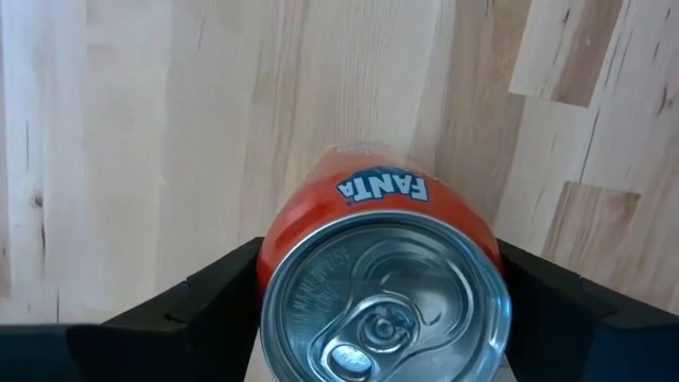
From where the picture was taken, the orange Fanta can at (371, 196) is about 0.07 m away.
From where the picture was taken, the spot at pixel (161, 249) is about 0.19 m away.
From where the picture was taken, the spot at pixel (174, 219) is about 0.19 m away.
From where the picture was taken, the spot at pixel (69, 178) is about 0.18 m away.
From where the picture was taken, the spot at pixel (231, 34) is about 0.17 m away.
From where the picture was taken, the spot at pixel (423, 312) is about 0.07 m away.
